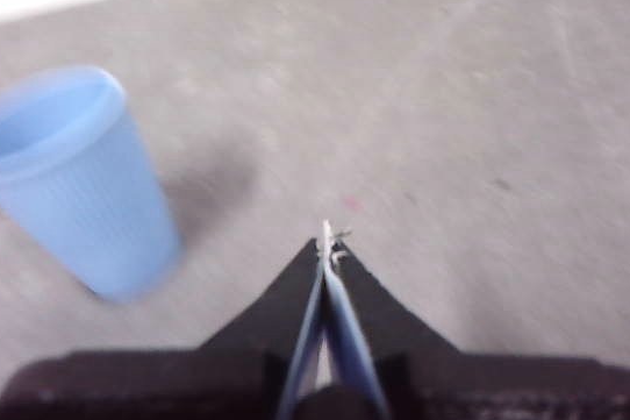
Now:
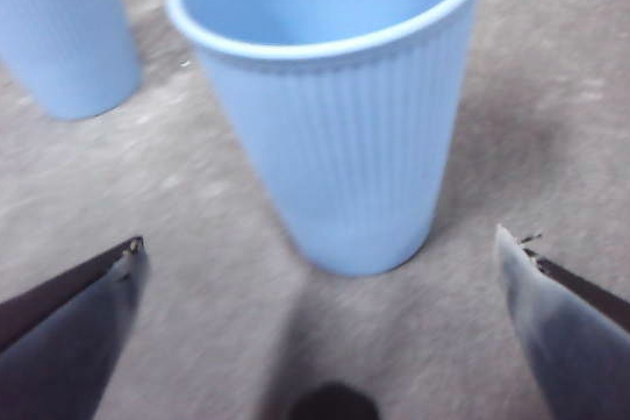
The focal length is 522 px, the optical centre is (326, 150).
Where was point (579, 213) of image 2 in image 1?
[264, 213]
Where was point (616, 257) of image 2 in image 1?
[282, 228]
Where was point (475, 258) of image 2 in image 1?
[208, 259]
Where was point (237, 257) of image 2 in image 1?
[59, 319]
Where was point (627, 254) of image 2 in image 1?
[287, 224]
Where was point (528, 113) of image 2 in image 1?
[237, 167]
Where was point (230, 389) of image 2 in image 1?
hidden
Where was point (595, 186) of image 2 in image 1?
[273, 195]
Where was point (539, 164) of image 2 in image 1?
[243, 194]
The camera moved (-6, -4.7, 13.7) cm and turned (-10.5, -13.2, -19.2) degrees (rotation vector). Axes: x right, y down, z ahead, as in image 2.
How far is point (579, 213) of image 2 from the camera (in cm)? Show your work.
Match in image 1: (264, 213)
Lens distortion: small
Without the rotation = (264, 213) rotated by (10.5, 13.2, 19.2) degrees = (382, 115)
Parallax in x = 382 - 579 = -197 px
Pixels from centre = 382 - 326 = 56 px
Depth = (focal length * move right - pixels from centre * move ahead) / parallax = (522 * (-6) - 56 * 13.7) / (-197) = (-3132 - 767.2) / (-197) = -3899.2 / (-197) = 19.8 cm
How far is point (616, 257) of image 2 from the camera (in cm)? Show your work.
Match in image 1: (282, 228)
Lens distortion: small
Without the rotation = (282, 228) rotated by (10.5, 13.2, 19.2) degrees = (394, 135)
Parallax in x = 394 - 616 = -222 px
Pixels from centre = 394 - 326 = 68 px
Depth = (focal length * move right - pixels from centre * move ahead) / parallax = (522 * (-6) - 68 * 13.7) / (-222) = (-3132 - 931.6) / (-222) = -4063.6 / (-222) = 18.3 cm
